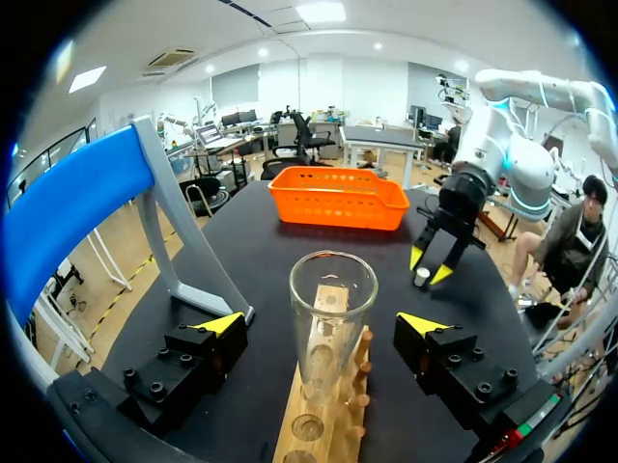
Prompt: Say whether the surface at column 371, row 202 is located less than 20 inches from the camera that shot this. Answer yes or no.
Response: Yes.

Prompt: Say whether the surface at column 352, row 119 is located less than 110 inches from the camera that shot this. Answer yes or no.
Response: No.

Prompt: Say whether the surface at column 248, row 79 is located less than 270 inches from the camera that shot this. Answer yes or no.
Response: Yes.

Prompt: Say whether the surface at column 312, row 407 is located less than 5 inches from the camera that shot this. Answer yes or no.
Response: No.

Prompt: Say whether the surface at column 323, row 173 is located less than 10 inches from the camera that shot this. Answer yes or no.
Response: No.

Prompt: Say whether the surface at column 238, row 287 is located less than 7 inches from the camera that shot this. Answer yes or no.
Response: No.

